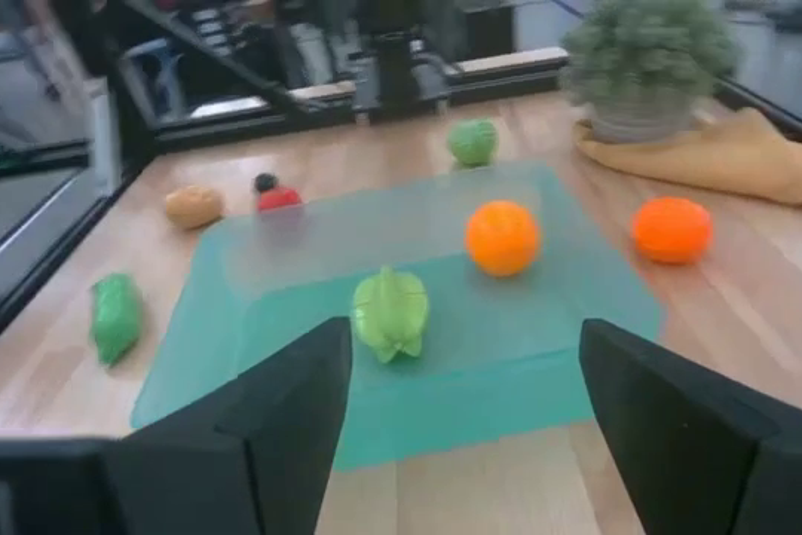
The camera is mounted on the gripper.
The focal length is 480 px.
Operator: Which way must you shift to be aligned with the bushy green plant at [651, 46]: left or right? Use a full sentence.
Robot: Horizontally, the bushy green plant at [651, 46] is offset from the gripper to the right.
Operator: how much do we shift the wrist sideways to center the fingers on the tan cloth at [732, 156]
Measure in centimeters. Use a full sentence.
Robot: Relative to the jaws, the side-to-side position of the tan cloth at [732, 156] is 24.7 centimeters to the right.
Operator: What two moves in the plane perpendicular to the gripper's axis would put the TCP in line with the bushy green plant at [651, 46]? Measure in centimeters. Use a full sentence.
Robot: The in-plane displacement from the gripper axis to the bushy green plant at [651, 46] amounts to 17.0 centimeters to the right and 8.4 centimeters up.
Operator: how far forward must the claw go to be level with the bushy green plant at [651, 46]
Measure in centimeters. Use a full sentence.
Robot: The approach depth from the fingertips to the bushy green plant at [651, 46] is about 32.8 centimeters.
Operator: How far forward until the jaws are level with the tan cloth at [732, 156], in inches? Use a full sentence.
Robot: Depth-wise, along the approach, the tan cloth at [732, 156] lies in front of the fingers by 12.3 inches.
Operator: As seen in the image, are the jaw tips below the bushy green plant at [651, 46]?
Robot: Yes.
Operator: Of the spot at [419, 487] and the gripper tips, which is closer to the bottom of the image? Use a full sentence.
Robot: The spot at [419, 487] is closer to the bottom edge than the gripper tips.
